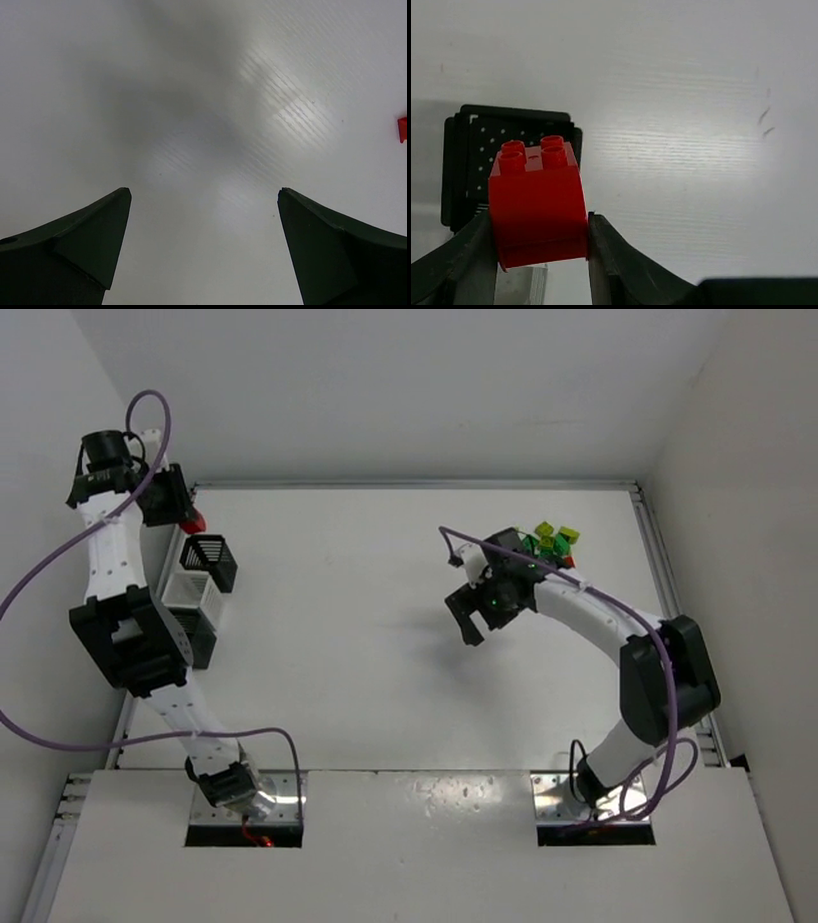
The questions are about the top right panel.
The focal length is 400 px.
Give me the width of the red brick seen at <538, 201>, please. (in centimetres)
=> About 3.3 cm.
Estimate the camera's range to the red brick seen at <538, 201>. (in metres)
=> That's 0.137 m.
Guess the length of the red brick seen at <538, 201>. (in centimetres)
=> Probably 4.7 cm.
